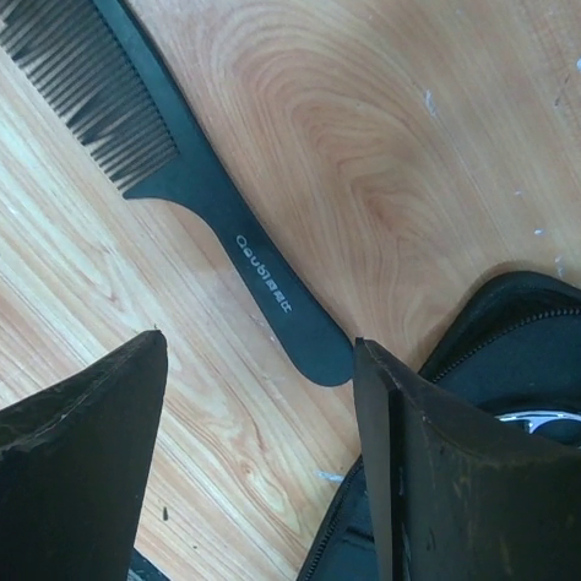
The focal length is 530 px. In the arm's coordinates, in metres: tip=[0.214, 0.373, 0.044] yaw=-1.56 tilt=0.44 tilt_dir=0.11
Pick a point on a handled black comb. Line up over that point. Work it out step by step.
Handled black comb: pixel (71, 36)
Where the gripper would land: (264, 303)
Gap right in the picture ≈ -0.051 m
Gap up in the picture ≈ 0.082 m
Picture right, in the arm's axes = (cos(yaw), sin(yaw)) = (cos(-1.56), sin(-1.56)) = (0.011, -1.000)
Picture up, in the arm's axes = (-sin(yaw), cos(yaw)) = (1.000, 0.011)
Move = gap right × picture right + gap up × picture up = -0.051 × (0.011, -1.000) + 0.082 × (1.000, 0.011) = (0.081, 0.052) m
New position = tip + move = (0.214, 0.373) + (0.081, 0.052) = (0.295, 0.425) m
Distance to move = √(0.081² + 0.052²) = 0.096 m
Lined up before the move (within 0.02 m)? 0.096 ≥ 0.02, so no
